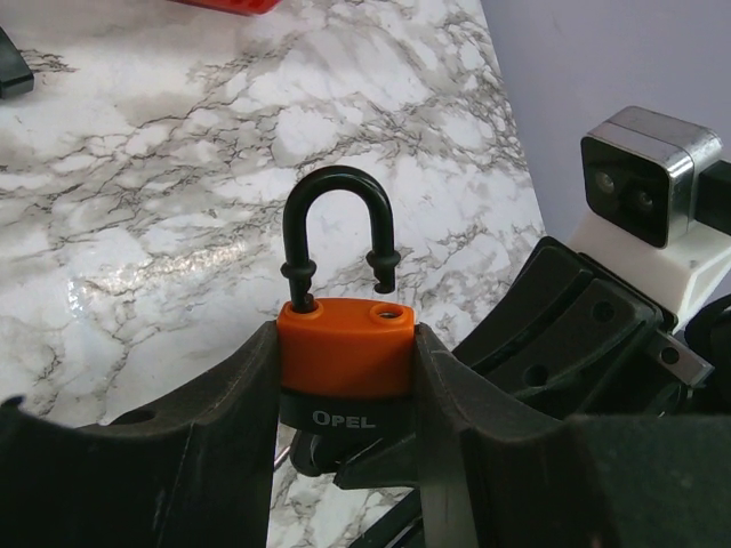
What's the z-distance of the spot at (496, 93) from the camera, in inches? Reply in plain English.
Answer:
The depth is 24.6in.
Has the spot at (144, 136) got more than 20in of space between it and the camera?
Answer:
no
Give a pixel on the padlock, and its distance along the optical axis in inches.
Answer:
(345, 343), 5.1in
